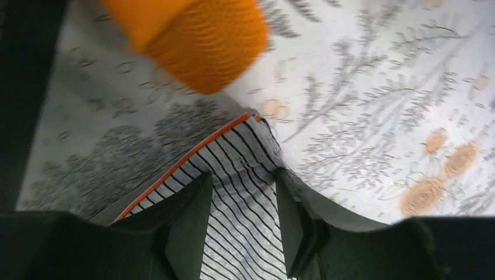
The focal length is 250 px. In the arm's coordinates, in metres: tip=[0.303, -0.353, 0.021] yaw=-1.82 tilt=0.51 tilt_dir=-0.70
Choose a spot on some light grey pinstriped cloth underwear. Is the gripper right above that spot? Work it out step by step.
Light grey pinstriped cloth underwear: at (237, 154)
Spot straight below the gripper: (241, 166)
Gap right in the image ≈ -0.002 m
Gap up in the image ≈ 0.009 m
Image right, in the arm's axes = (cos(yaw), sin(yaw)) = (cos(-1.82), sin(-1.82)) = (-0.247, -0.969)
Image up, in the arm's axes = (-sin(yaw), cos(yaw)) = (0.969, -0.247)
Move = gap right * image right + gap up * image up = -0.002 * (-0.247, -0.969) + 0.009 * (0.969, -0.247) = (0.009, 0.000) m
Target = tip + move = (0.303, -0.353) + (0.009, 0.000) = (0.312, -0.353) m
Distance to move = sqrt(0.009^2 + 0.000^2) = 0.009 m
Lined up (within 0.02 m)? 0.009 < 0.02, so yes
